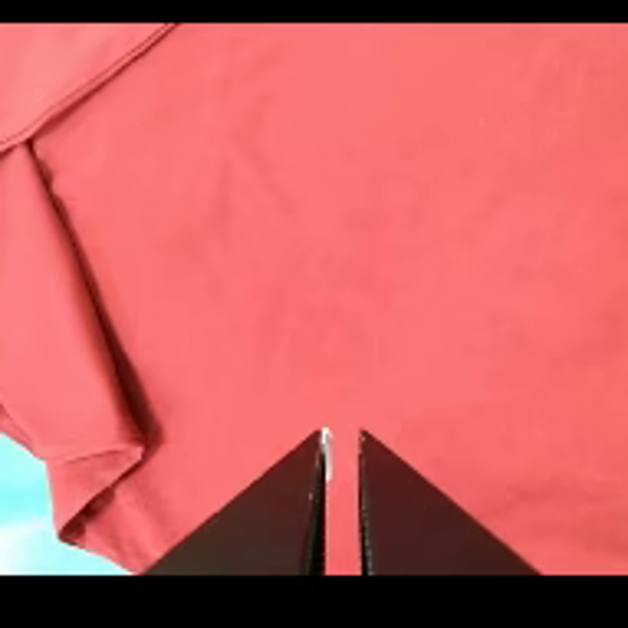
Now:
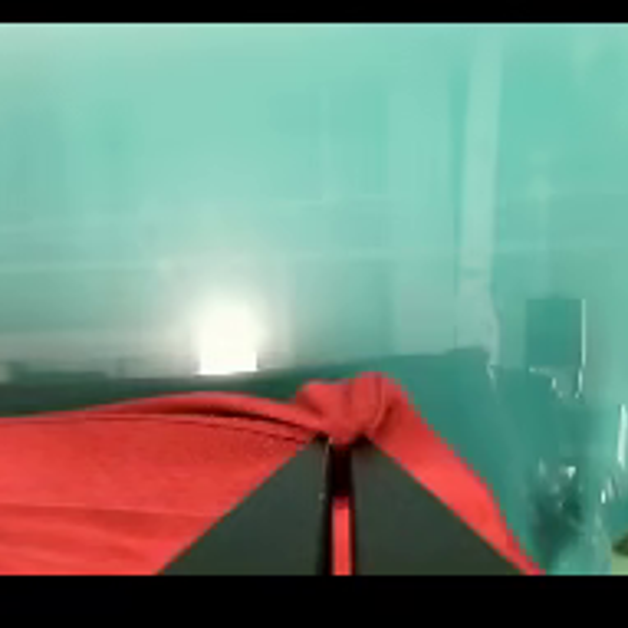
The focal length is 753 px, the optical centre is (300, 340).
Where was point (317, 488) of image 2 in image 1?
on the gripper
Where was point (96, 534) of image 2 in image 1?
out of view
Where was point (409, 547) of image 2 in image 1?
on the gripper
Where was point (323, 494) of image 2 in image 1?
on the gripper
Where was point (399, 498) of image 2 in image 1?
on the gripper
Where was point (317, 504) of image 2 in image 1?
on the gripper
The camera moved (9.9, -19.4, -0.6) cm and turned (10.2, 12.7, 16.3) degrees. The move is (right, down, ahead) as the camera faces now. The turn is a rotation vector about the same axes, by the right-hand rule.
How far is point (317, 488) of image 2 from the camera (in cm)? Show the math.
Match in image 1: it moves with the camera, so can't triangulate
Estimated depth ≈ 13.4 cm
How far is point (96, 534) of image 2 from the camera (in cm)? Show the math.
Match in image 1: out of view, so can't triangulate
Estimated depth ≈ 26.8 cm
